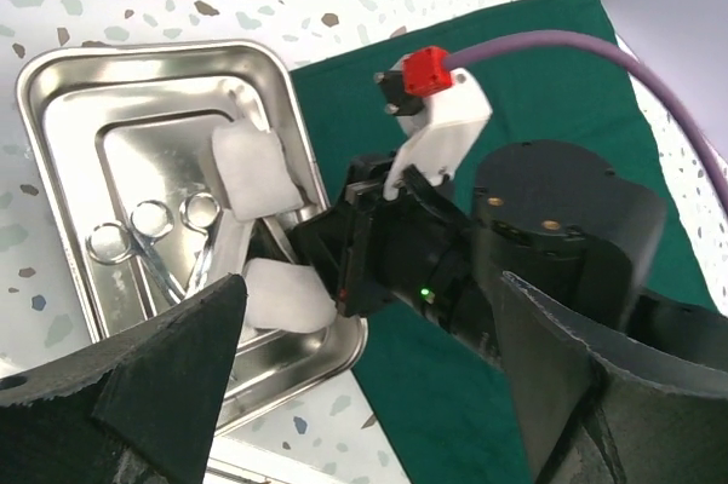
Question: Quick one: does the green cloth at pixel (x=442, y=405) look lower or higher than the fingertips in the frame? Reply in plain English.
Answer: In the frame, the green cloth at pixel (x=442, y=405) appears lower than the fingertips.

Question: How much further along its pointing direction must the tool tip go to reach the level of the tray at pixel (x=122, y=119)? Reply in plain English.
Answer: Roughly 18.5 cm ahead of the tips.

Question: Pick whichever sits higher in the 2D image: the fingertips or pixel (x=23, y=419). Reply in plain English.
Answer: In the 2D image, the fingertips appear higher than pixel (x=23, y=419).

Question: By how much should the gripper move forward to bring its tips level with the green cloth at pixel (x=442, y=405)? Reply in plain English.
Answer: Roughly 7.4 cm.

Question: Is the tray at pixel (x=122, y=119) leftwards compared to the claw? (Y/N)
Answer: Y.

